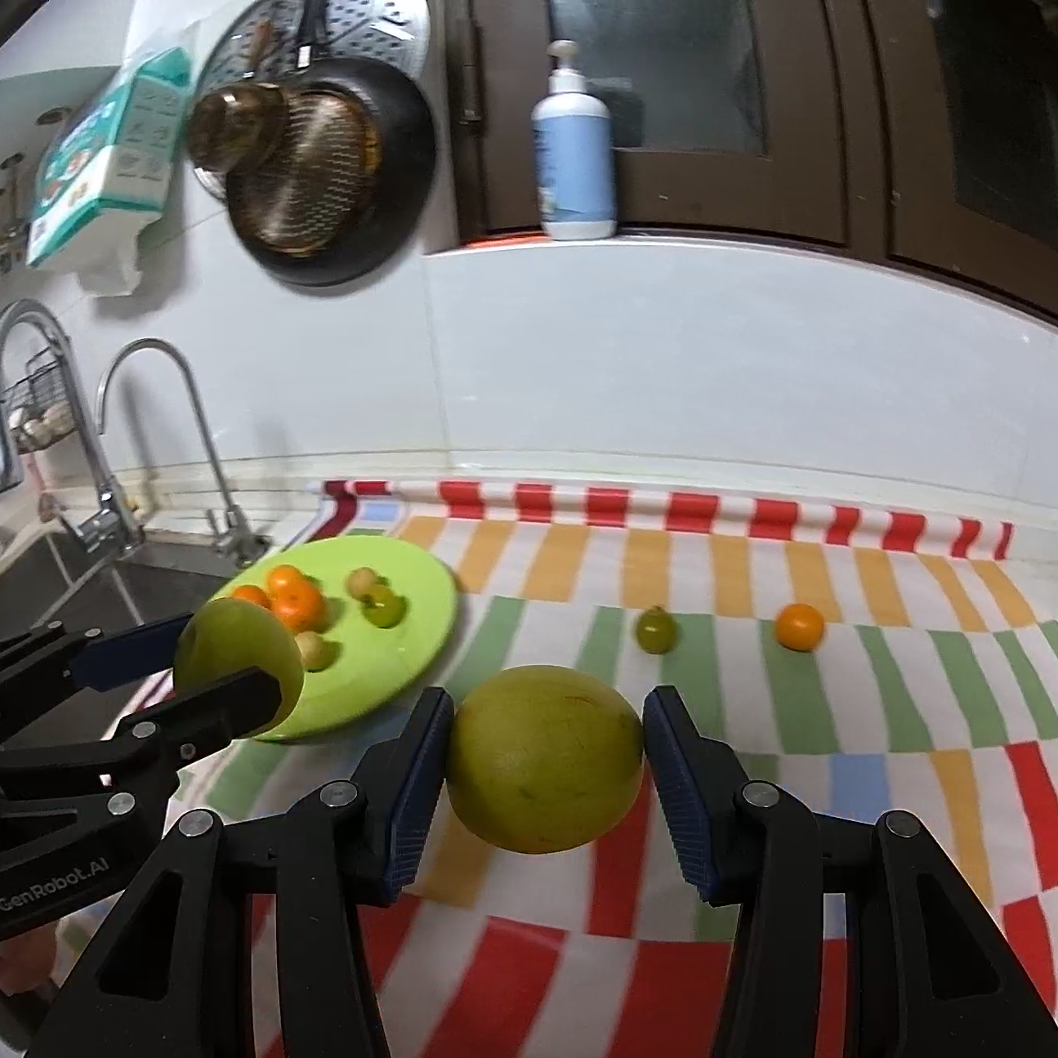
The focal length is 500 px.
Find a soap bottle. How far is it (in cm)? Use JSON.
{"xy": [574, 148], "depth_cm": 29.3}
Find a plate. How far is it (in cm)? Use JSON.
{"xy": [419, 605], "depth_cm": 35.4}
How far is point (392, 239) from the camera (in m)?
0.342
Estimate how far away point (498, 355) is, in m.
0.405
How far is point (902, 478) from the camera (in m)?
0.380
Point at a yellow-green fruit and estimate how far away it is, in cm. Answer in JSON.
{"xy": [546, 761], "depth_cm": 9.8}
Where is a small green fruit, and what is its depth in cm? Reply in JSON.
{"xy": [656, 630], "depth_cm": 31.2}
